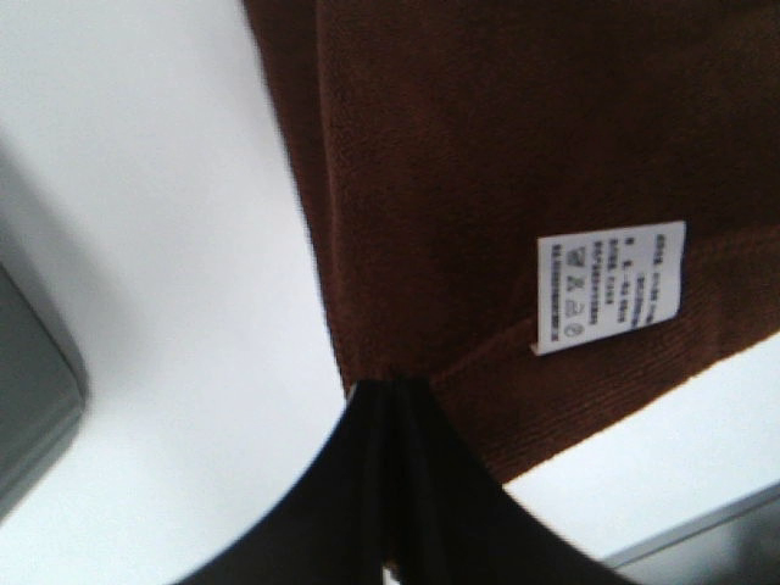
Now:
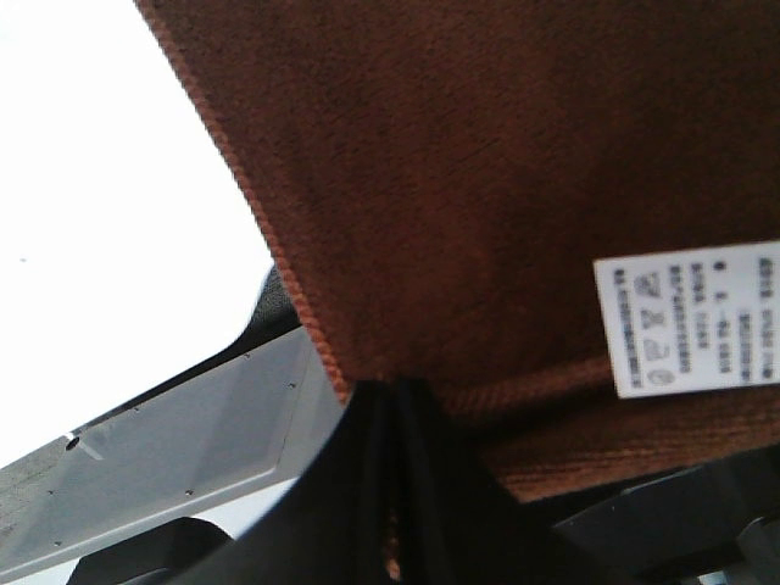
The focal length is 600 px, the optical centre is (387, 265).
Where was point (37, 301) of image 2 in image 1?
out of view
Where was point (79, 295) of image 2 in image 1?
out of view
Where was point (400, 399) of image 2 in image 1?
on the gripper
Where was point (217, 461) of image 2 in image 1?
out of view
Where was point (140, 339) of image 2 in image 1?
out of view
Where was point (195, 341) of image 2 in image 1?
out of view
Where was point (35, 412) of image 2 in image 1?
out of view
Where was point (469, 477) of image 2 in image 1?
on the gripper
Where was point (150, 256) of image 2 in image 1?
out of view
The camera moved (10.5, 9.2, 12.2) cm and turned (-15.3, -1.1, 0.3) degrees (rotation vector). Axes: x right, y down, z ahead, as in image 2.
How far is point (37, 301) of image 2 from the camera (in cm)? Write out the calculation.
Match in image 1: out of view, so can't triangulate
Estimated depth ≈ 24.7 cm
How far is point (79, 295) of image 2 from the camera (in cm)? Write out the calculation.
Match in image 1: out of view, so can't triangulate
Estimated depth ≈ 24.3 cm
